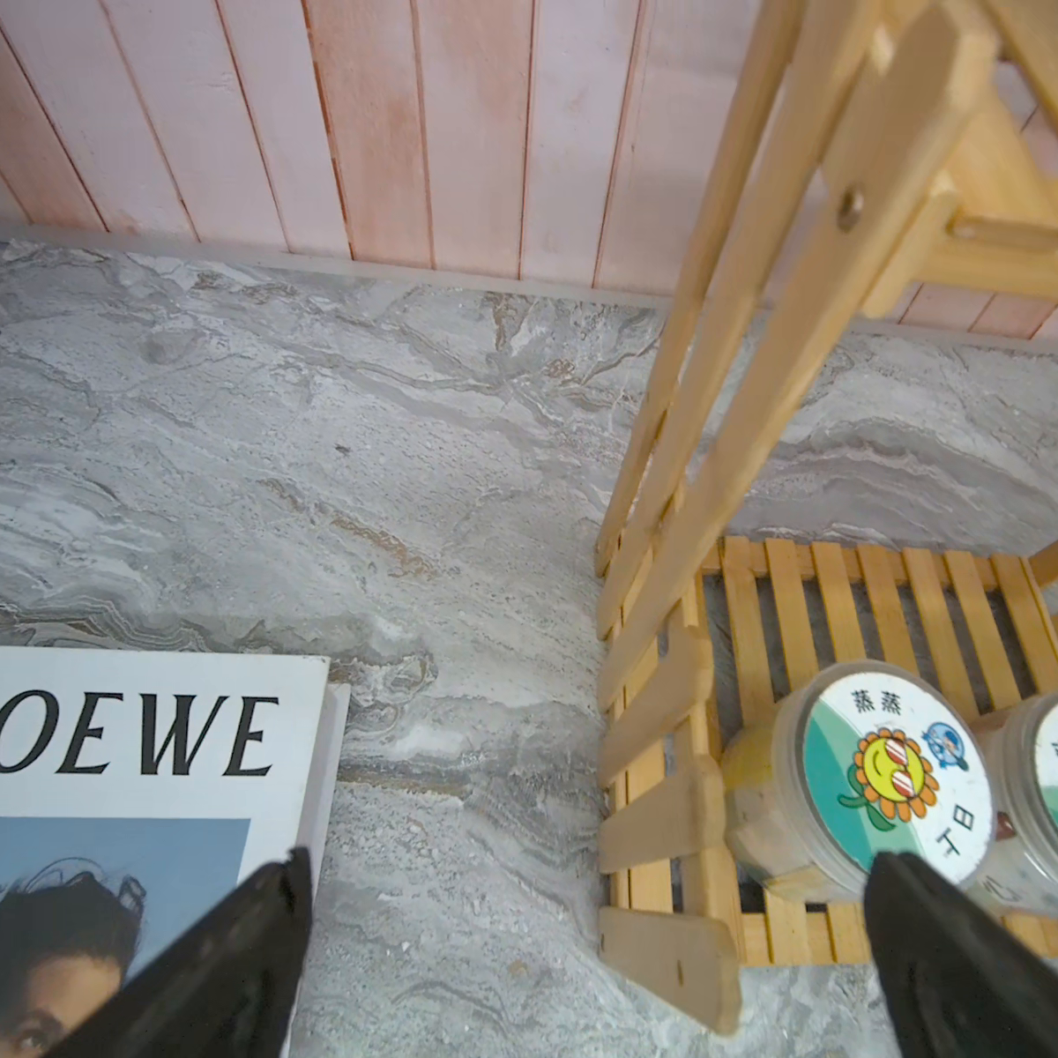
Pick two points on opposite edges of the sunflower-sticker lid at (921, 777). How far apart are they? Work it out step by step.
Real size ≈ 7.5 cm
Edge pixels: (800, 760), (990, 787)
Size in the image = √((990 - 800)² + (787 - 760)²) = 192 px
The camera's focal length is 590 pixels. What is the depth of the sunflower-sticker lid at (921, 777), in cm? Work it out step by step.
Depth = focal length · real size / size in the image = 590 · 7.5 / 192 = 23.0 cm
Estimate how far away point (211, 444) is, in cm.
37.2
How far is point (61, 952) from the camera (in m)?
0.22
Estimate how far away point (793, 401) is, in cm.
12.1
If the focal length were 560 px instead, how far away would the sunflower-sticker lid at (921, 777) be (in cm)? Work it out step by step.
Depth = focal length · real size / size in the image = 560 · 7.5 / 192 = 21.9 cm
